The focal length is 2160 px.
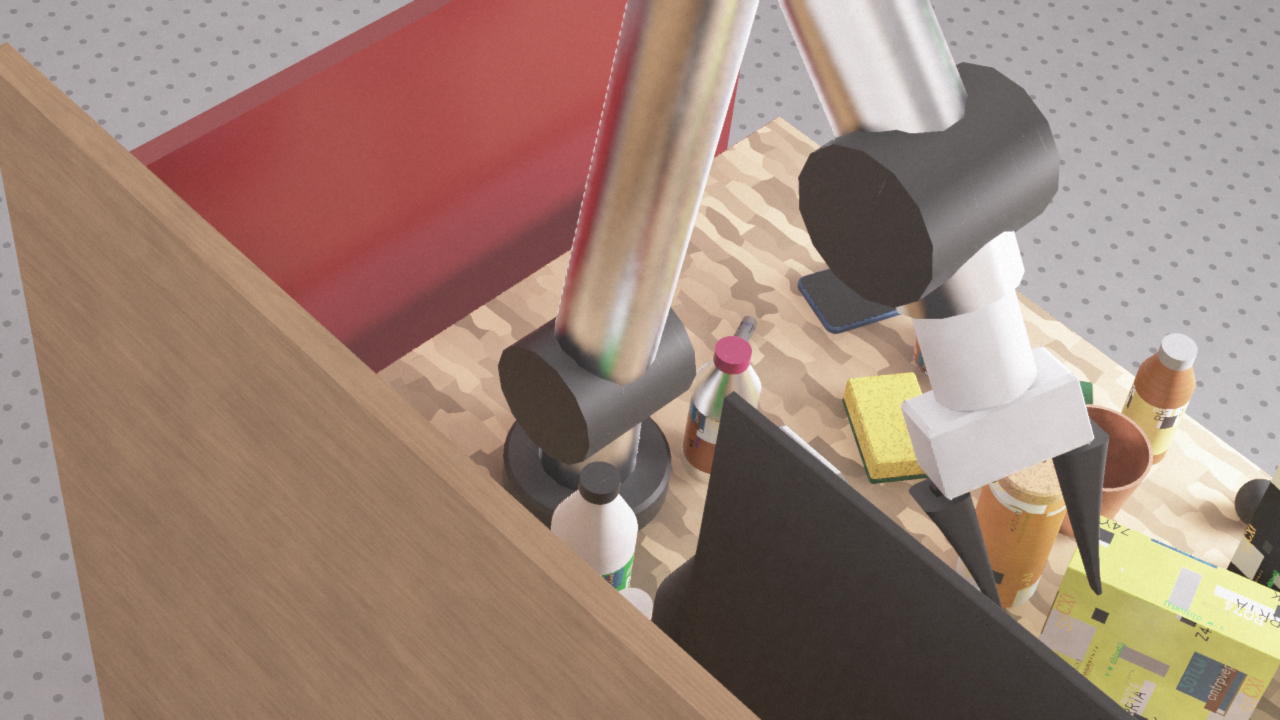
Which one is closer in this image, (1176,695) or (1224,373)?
(1176,695)

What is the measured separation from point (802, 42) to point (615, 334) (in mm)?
399

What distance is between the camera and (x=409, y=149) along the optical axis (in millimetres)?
1816

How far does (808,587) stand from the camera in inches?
49.26

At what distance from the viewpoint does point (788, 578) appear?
1262 millimetres

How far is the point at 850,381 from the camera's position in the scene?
1863 mm

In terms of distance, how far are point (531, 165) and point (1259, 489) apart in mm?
702

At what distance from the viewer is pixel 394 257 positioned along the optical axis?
1.899 meters

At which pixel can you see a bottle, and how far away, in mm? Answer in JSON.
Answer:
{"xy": [710, 398], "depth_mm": 1740}

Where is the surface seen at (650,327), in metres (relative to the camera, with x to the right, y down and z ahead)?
(0.008, -0.024, 1.603)

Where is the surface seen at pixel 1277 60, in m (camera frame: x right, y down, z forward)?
(1.059, -0.497, 3.579)

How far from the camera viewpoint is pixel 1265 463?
3.002 m

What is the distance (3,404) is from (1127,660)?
5.847ft

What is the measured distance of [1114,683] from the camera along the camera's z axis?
1597 millimetres

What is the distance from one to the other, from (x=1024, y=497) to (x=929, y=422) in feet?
1.139

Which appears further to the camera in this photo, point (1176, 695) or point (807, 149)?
point (807, 149)

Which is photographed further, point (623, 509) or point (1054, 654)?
point (623, 509)

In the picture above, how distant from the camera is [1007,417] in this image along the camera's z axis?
132.3 centimetres
